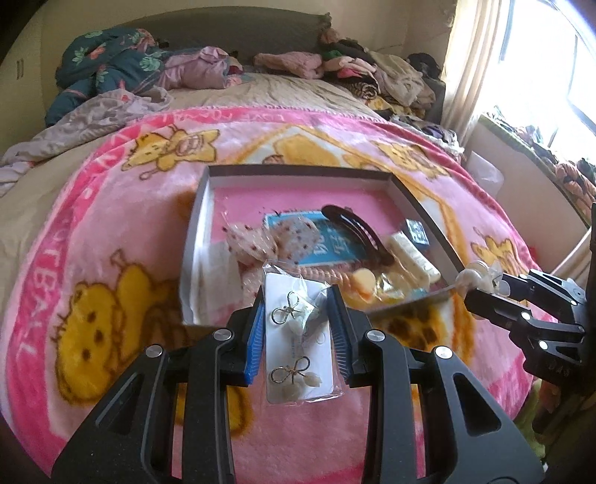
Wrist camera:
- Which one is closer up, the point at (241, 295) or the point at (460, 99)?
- the point at (241, 295)
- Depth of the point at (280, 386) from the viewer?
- 0.09 m
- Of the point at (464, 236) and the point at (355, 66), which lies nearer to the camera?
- the point at (464, 236)
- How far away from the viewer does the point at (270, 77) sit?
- 1.19 m
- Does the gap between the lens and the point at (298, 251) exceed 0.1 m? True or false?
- true
